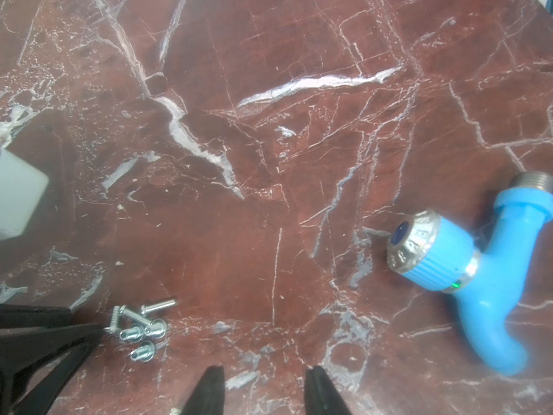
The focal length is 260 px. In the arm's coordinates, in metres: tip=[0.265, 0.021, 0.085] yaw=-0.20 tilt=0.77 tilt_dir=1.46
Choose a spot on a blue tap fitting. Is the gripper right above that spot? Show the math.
Blue tap fitting: pixel (436, 256)
Going straight down, the gripper lands at: (275, 352)
Offset right in the image ≈ 0.086 m
Offset up in the image ≈ 0.048 m
Image right, in the arm's axes = (cos(yaw), sin(yaw)) = (cos(-0.20), sin(-0.20)) = (0.980, -0.199)
Image up, in the arm's axes = (-sin(yaw), cos(yaw)) = (0.199, 0.980)
Move = offset right * image right + offset up * image up = 0.086 * (0.980, -0.199) + 0.048 * (0.199, 0.980) = (0.094, 0.030) m
Target = tip + move = (0.265, 0.021) + (0.094, 0.030) = (0.359, 0.051) m
Length of the move = sqrt(0.094^2 + 0.030^2) = 0.099 m
Lined up (within 0.02 m)? 0.099 >= 0.02, so no
